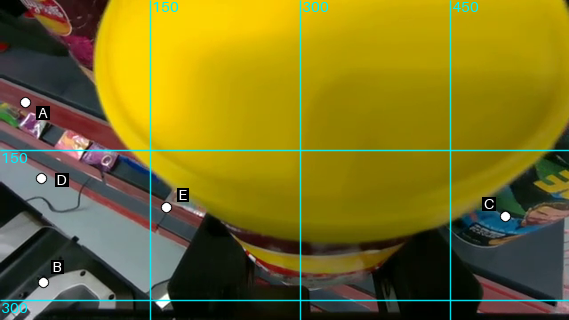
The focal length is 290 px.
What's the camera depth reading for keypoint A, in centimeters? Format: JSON {"result_cm": 45.1}
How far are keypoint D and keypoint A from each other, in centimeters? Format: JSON {"result_cm": 124.4}
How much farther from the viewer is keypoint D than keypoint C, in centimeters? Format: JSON {"result_cm": 121.0}
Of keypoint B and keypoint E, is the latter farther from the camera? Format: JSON {"result": true}
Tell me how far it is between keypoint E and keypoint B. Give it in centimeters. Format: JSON {"result_cm": 37.2}
